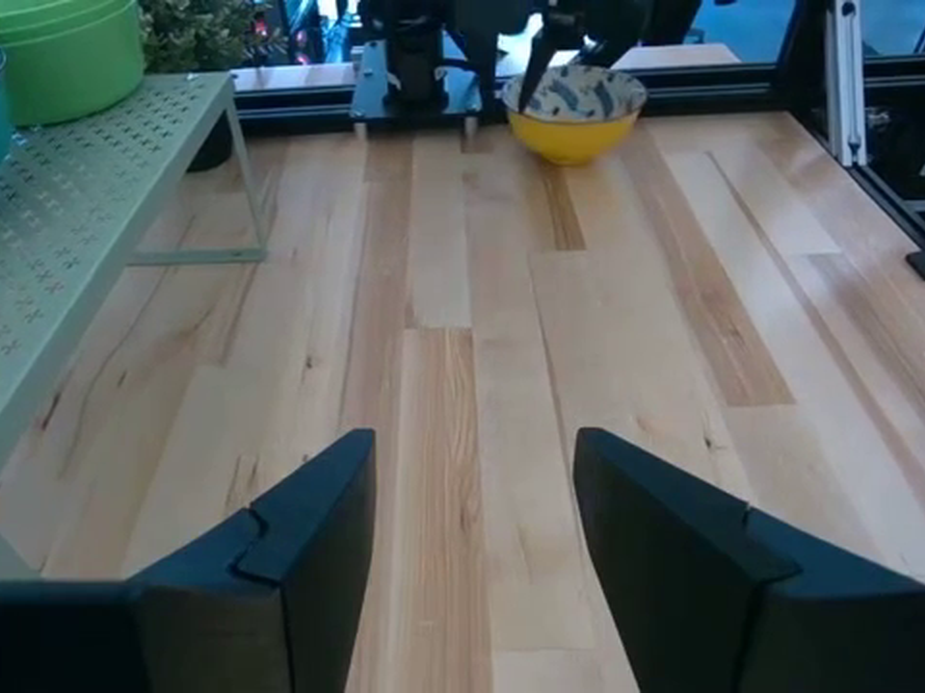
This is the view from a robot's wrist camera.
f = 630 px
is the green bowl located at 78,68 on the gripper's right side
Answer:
no
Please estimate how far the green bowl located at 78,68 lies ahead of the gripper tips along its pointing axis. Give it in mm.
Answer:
Estimated 257 mm.
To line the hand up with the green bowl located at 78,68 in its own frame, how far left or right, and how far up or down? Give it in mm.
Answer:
It's 191 mm to the left and 85 mm up in the gripper's frame.
